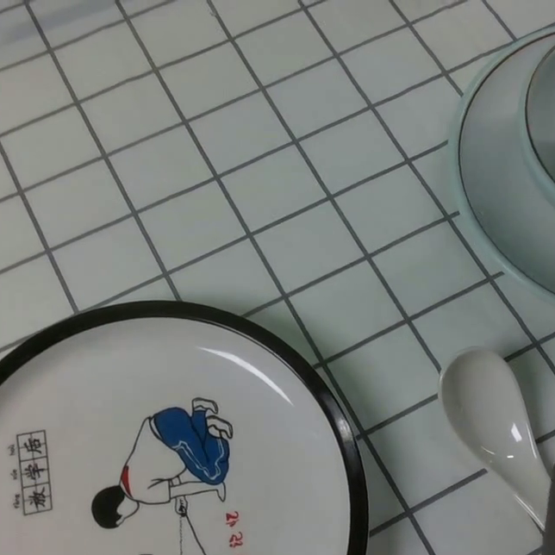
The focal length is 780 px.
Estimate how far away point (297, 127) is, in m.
0.425
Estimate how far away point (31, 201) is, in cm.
40.8
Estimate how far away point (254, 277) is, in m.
0.391
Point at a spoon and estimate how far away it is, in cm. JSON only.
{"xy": [479, 389], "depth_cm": 35.2}
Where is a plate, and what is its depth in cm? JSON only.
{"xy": [142, 494], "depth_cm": 34.4}
